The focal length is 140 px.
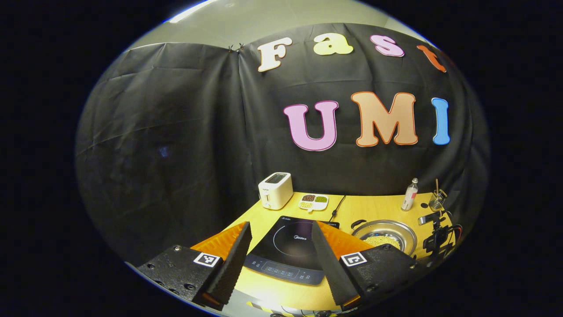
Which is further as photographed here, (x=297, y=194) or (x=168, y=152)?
(x=297, y=194)

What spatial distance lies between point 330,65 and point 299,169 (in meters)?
0.69

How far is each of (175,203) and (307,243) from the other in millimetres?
632

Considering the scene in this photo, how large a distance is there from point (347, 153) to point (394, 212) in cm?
43.6

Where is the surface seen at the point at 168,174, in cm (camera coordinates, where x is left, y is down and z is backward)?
(54.7, 6.7, -50.8)

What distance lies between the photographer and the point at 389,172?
1.915ft

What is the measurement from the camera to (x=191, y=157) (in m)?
0.62

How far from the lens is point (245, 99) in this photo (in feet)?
2.70

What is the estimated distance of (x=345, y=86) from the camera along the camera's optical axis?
1.784 feet

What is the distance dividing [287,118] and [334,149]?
1.043ft

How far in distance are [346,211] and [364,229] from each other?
0.876 feet

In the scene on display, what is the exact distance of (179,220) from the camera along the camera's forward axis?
0.51m

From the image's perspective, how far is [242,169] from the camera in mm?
889

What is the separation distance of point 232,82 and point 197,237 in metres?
1.14

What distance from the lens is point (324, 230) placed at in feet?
0.40

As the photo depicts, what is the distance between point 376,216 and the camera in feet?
1.65

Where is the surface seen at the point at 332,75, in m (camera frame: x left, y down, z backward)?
(-0.252, -0.496, -0.549)

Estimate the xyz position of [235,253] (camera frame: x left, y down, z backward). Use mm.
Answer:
(35, 79, -81)

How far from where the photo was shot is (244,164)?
2.959 ft

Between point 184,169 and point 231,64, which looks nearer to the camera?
point 184,169
